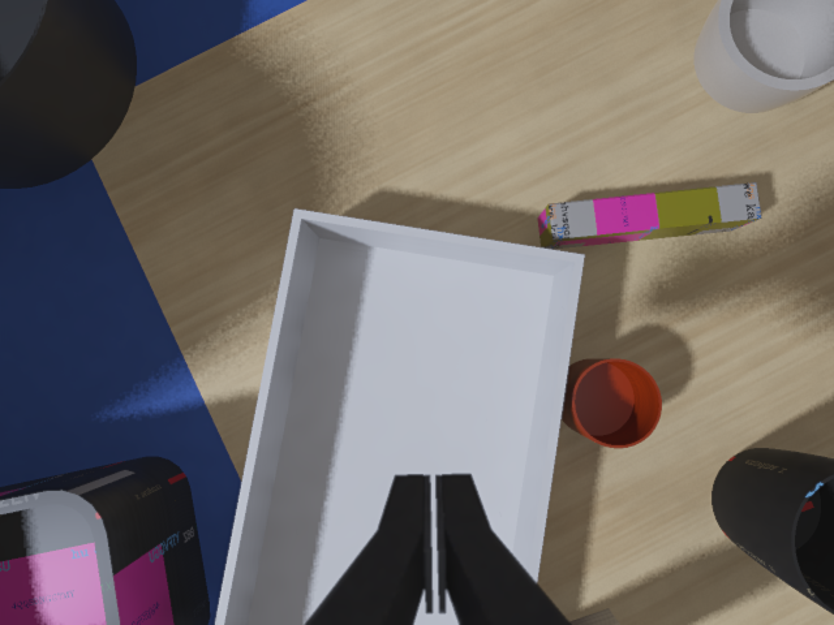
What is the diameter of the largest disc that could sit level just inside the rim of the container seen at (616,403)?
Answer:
32 millimetres
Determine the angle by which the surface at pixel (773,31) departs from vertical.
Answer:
90 degrees
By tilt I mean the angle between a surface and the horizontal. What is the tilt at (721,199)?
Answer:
0 degrees
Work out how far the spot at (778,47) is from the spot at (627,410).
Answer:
180 millimetres
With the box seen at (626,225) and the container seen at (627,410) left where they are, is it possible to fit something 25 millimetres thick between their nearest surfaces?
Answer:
Yes
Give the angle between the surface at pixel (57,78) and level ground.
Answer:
88 degrees
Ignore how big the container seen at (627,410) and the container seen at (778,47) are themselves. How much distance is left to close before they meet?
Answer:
127 millimetres
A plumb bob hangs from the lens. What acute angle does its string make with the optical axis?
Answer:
5 degrees
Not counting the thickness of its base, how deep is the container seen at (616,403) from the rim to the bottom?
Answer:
25 millimetres
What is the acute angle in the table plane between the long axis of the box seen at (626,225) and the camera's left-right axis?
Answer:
6 degrees
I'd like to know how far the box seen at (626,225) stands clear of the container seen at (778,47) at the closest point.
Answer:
38 millimetres
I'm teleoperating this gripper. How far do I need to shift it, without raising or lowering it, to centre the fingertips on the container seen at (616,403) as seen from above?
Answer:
73 millimetres
